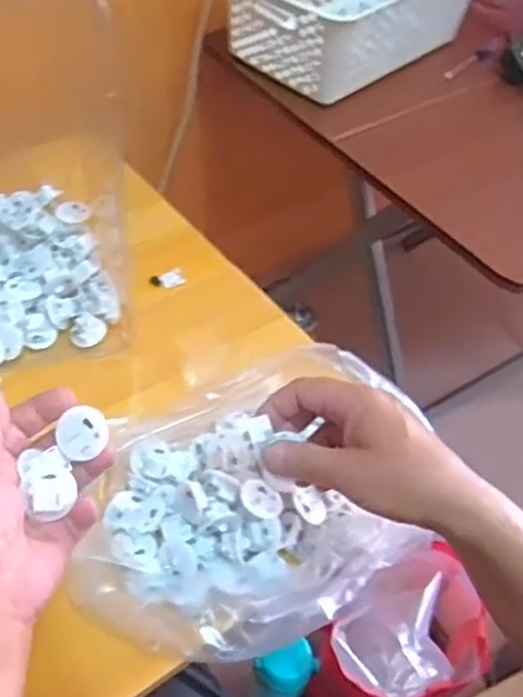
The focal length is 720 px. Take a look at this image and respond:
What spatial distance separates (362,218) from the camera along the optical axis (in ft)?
3.300

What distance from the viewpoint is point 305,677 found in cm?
76.2

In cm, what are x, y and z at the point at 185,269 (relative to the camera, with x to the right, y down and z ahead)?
(-7.7, -7.9, 72.2)

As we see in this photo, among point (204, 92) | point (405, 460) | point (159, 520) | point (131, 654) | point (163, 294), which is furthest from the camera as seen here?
point (204, 92)

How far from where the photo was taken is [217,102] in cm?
104.4

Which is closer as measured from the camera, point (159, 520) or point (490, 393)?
point (159, 520)

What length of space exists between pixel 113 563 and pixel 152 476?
80 mm

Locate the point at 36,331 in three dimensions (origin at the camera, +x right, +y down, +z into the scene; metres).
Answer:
(-0.201, -0.015, 0.628)

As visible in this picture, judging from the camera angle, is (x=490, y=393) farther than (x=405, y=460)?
Yes

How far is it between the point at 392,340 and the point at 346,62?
1.320 ft

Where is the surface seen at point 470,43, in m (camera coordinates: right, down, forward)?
(0.272, -0.399, 0.984)

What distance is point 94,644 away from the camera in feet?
1.542

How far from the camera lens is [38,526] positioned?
40.3 centimetres

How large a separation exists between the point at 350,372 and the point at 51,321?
27.4 cm

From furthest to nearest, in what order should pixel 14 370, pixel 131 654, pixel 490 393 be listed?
pixel 490 393 > pixel 14 370 > pixel 131 654

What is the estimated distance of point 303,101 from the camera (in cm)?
89.3

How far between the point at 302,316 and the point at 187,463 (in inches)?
21.72

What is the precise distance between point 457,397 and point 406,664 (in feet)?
2.125

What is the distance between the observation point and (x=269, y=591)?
19.72 inches

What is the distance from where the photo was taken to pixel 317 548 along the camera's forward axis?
0.512 m

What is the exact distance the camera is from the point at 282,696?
774mm

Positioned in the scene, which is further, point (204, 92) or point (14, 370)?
point (204, 92)

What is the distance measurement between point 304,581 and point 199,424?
0.160m
